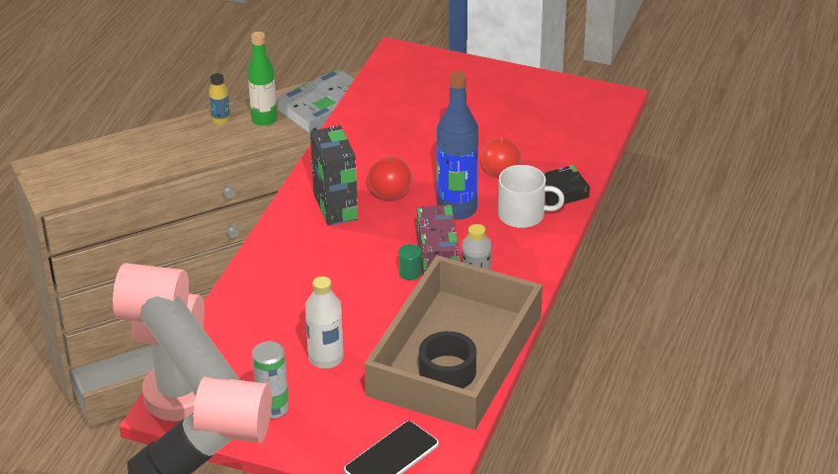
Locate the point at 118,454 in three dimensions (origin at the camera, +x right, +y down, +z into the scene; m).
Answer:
(-0.699, 0.506, 4.277)

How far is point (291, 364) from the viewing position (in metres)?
3.15

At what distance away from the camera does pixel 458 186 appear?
11.129ft

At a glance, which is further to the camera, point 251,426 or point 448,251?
point 448,251

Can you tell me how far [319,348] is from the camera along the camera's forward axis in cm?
311.3

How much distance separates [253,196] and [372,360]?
4.126ft

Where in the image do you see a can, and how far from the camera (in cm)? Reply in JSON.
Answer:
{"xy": [272, 374], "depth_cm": 298.3}

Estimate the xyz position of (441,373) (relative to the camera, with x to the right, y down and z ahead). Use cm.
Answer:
(3.7, 22.8, 306.9)

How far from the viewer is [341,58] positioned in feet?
18.05

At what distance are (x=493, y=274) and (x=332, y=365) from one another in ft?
1.07

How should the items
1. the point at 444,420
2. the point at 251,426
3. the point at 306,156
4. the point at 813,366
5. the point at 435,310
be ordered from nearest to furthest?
the point at 251,426 → the point at 444,420 → the point at 435,310 → the point at 306,156 → the point at 813,366

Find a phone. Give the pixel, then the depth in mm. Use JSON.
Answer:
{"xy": [394, 451], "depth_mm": 2982}

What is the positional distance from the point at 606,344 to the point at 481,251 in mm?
1360

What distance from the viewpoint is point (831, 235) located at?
4.86m

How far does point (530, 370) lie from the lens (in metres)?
4.48

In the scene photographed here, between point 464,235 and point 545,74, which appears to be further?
point 545,74

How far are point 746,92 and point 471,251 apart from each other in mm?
2309

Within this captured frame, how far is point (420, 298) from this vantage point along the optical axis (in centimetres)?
319.6

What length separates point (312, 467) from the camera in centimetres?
296.9
